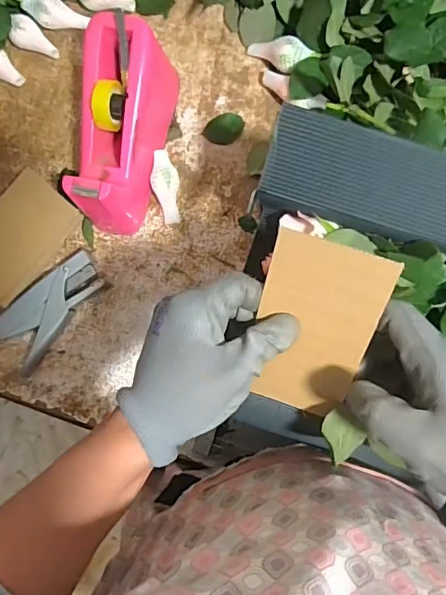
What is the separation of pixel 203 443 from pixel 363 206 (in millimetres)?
308

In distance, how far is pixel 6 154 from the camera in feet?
1.946

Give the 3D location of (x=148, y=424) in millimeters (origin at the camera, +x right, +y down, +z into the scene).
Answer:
(-45, 77, 294)

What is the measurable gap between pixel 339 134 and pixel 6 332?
1.375 feet

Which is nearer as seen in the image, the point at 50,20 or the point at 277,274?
the point at 277,274

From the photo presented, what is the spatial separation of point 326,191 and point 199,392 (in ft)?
0.619

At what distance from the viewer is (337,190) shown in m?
0.373

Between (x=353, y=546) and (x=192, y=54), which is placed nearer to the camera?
(x=353, y=546)

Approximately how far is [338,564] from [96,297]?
0.402m

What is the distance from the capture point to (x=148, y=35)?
1.570 ft

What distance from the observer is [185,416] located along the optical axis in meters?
0.296

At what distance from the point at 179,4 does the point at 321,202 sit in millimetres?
366

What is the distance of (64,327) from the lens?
560mm

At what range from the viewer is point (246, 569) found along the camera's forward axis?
252mm

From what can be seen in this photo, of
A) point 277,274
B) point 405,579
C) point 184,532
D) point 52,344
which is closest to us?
point 405,579

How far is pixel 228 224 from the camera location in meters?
0.558

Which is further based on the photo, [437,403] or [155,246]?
[155,246]

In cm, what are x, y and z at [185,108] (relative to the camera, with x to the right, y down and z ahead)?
(-4.4, -22.4, 57.2)

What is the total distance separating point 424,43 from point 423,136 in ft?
0.286

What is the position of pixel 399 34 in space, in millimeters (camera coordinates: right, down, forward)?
(173, -256, 460)

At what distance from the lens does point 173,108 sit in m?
0.559

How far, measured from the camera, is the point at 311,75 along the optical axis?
0.511 metres

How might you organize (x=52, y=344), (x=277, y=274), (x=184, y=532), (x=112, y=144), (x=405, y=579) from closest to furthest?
(x=405, y=579) < (x=277, y=274) < (x=184, y=532) < (x=112, y=144) < (x=52, y=344)
